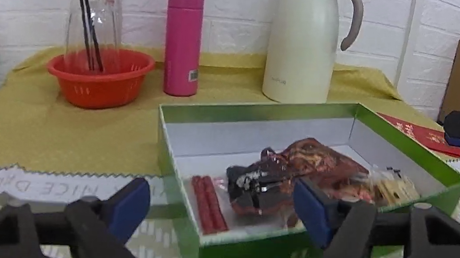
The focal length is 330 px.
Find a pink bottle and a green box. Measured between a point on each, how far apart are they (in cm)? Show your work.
Pink bottle: pixel (185, 5), depth ≈ 53.6 cm
Green box: pixel (202, 140), depth ≈ 39.3 cm
Gap across the image ≈ 21.3 cm
Depth gap = 53.6 − 39.3 = 14.3 cm
Total distance = √(gap across the image² + depth gap²) = √(21.3² + 14.3²) = 25.7 cm
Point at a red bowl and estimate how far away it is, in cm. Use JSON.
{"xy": [89, 91], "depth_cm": 46.6}
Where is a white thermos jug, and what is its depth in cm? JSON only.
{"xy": [306, 23], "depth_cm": 56.7}
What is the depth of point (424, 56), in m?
0.78
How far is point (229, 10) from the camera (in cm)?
64.3
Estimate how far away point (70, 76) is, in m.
0.44
